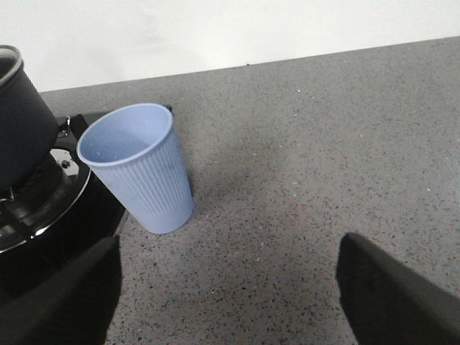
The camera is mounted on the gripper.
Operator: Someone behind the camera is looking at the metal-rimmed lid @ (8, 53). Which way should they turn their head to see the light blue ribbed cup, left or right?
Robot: right
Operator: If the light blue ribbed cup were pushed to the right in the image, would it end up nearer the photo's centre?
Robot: yes
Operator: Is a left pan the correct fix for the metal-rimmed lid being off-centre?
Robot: yes
